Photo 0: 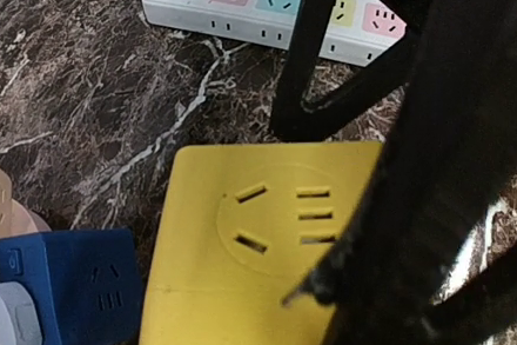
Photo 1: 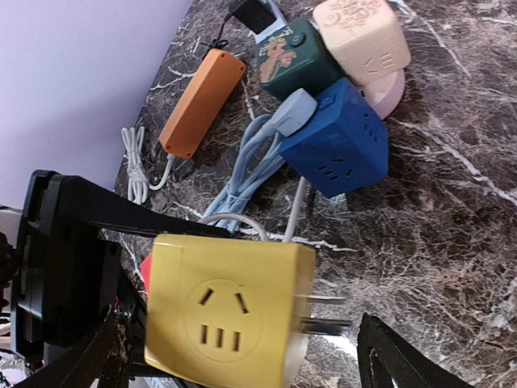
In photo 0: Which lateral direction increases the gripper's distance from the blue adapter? Right
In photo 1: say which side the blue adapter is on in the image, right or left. Right
